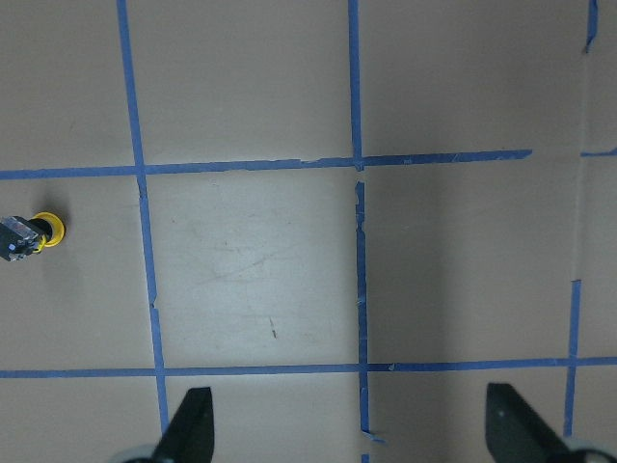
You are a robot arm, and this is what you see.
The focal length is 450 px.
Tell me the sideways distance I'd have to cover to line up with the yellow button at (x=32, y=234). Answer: 29.7 cm left or so.
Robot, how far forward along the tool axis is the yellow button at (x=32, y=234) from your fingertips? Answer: About 29.8 cm.
